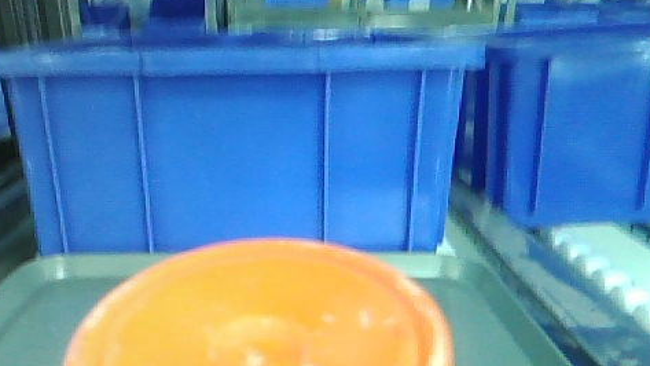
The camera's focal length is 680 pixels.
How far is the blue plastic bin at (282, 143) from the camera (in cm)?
49.6
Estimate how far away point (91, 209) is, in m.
0.519
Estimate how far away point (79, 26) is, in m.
0.905
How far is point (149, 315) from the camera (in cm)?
9.0
